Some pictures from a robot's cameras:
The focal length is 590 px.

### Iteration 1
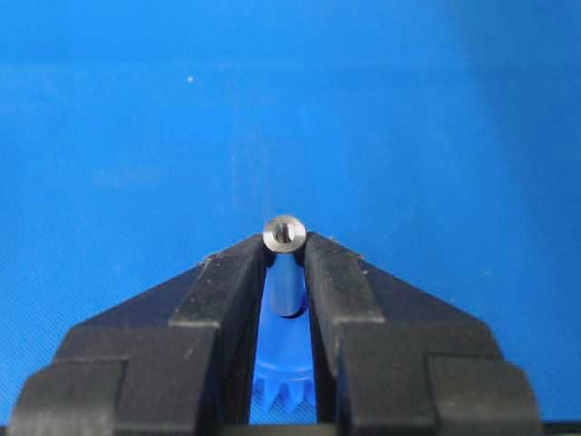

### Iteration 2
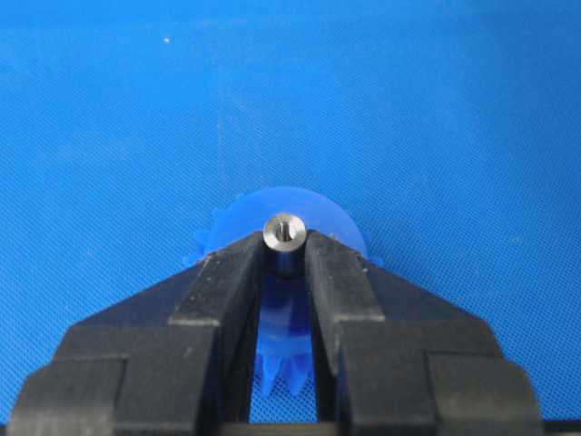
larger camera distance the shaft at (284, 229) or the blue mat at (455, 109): the blue mat
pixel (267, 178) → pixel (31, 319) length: 9.3cm
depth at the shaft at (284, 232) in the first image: 15.7cm
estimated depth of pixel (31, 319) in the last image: 19.4cm
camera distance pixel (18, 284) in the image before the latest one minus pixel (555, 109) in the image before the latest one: -5.0cm
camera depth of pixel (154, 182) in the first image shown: 24.8cm
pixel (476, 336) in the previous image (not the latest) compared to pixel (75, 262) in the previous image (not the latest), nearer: pixel (476, 336) in the previous image (not the latest)
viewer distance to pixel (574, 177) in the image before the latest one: 26.5cm
